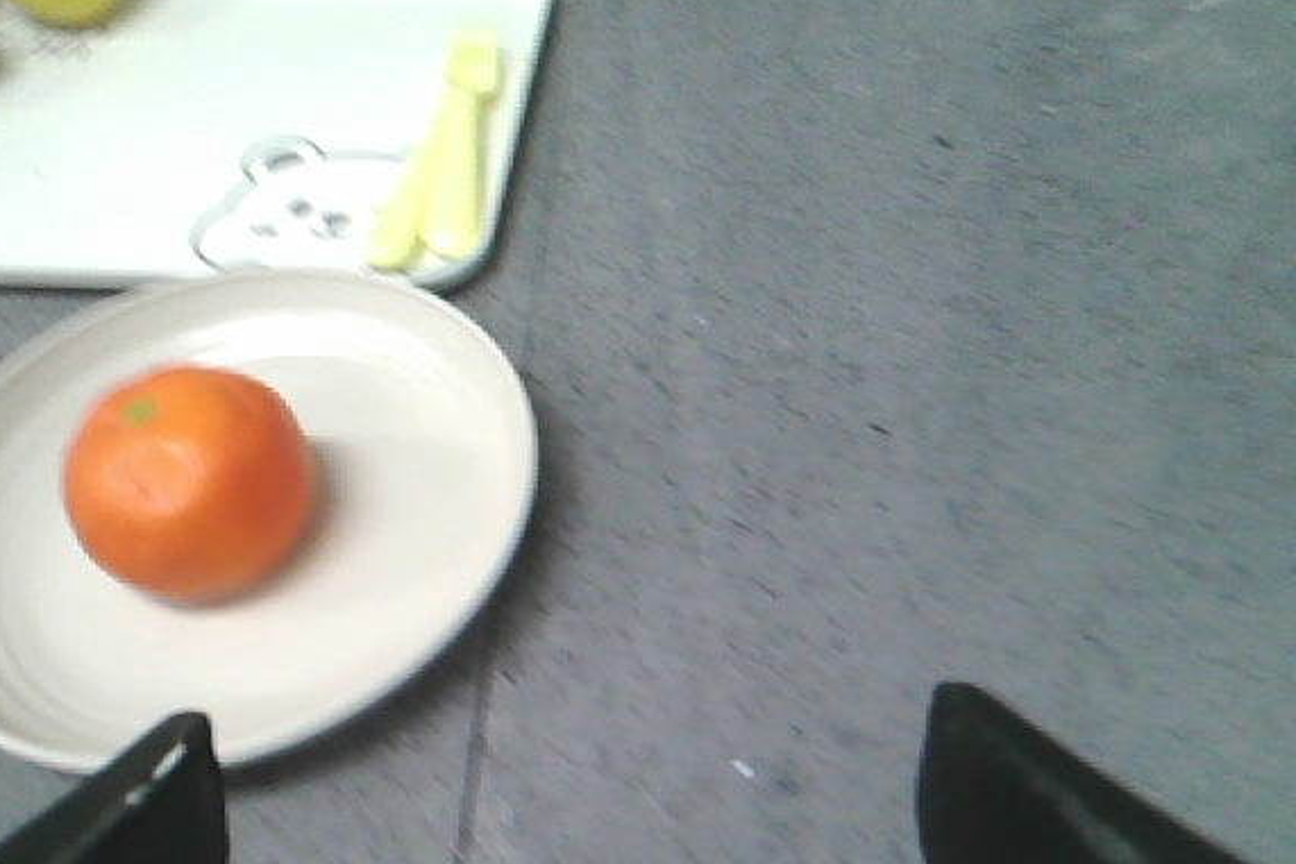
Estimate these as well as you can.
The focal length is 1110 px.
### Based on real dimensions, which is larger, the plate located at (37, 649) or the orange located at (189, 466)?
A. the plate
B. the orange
A

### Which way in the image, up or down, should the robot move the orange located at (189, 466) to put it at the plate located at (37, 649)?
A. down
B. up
A

